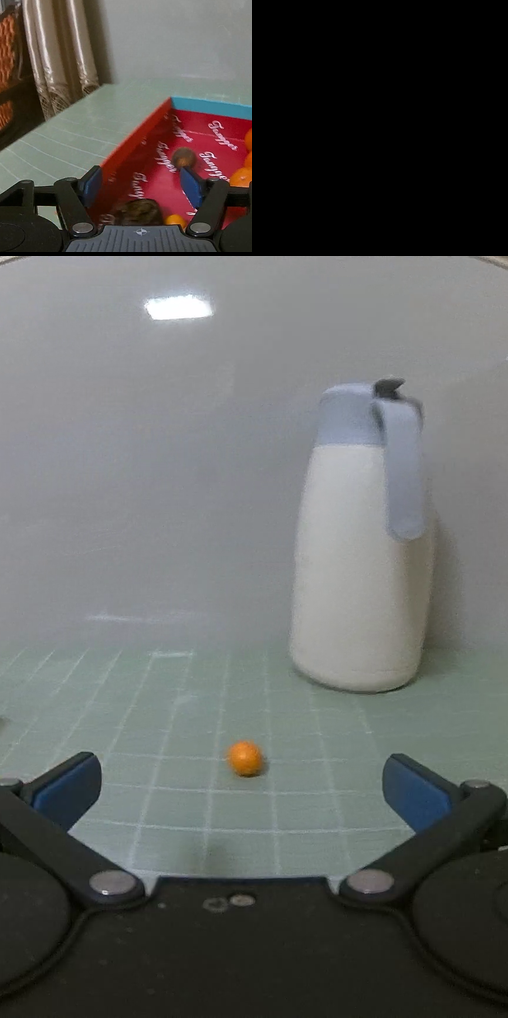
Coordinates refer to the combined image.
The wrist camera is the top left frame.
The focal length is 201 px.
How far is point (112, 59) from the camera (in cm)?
63.3
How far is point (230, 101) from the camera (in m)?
0.398
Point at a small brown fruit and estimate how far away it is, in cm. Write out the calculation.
Position in the image: (184, 157)
Opposite edges: (170, 160), (195, 155)
Apparent size = √((195 − 170)² + (160 − 155)²) = 25 px
Physical size ≈ 3.2 cm
Depth = focal length × physical size / apparent size = 201 × 3.2 / 25 = 25.7 cm
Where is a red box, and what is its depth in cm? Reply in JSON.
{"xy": [136, 148], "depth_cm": 23.3}
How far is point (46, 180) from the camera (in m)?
0.250
